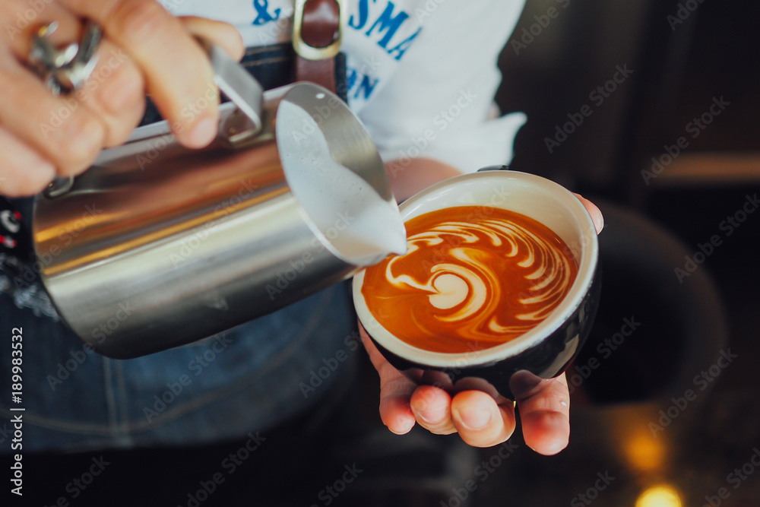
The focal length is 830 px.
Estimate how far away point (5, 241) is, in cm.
41.8
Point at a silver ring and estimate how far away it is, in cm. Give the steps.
Location: (64, 58)
Endpoints: (36, 71), (102, 37)
Size in pixels = √((102 − 36)² + (71 − 37)²) = 74 px
Actual size ≈ 2.4 cm
Depth = focal length × actual size / size in pixels = 830 × 2.4 / 74 = 26.9 cm
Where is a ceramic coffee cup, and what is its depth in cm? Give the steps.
Location: (535, 341)
Endpoints: (453, 389), (555, 184)
Size in pixels = √((555 − 453)² + (389 − 184)²) = 229 px
Actual size ≈ 9.5 cm
Depth = focal length × actual size / size in pixels = 830 × 9.5 / 229 = 34.4 cm
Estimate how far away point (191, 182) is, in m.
0.305
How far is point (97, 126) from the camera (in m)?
0.273
